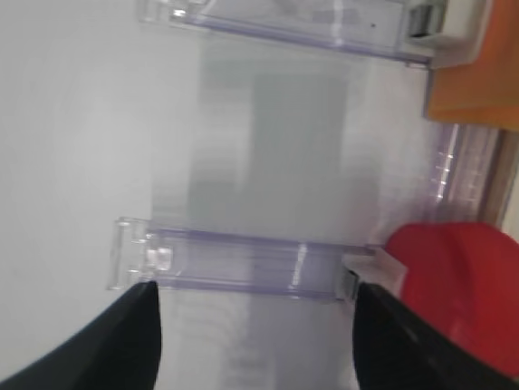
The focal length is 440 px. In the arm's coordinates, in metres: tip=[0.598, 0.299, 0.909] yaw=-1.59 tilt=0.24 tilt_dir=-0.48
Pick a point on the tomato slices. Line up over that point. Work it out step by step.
Tomato slices: pixel (476, 290)
Going straight down, the gripper lands at: (230, 212)
Gap right in the image ≈ 0.107 m
Gap up in the image ≈ -0.026 m
Image right, in the arm's axes = (cos(yaw), sin(yaw)) = (cos(-1.59), sin(-1.59)) = (-0.019, -1.000)
Image up, in the arm's axes = (-sin(yaw), cos(yaw)) = (1.000, -0.019)
Move = gap right * image right + gap up * image up = 0.107 * (-0.019, -1.000) + (-0.026) * (1.000, -0.019) = (-0.028, -0.107) m
New position = tip + move = (0.598, 0.299) + (-0.028, -0.107) = (0.570, 0.192) m
Length of the move = sqrt((-0.028)^2 + (-0.107)^2) = 0.111 m
Lined up to begin with (within 0.02 m)? 0.111 >= 0.02, so no
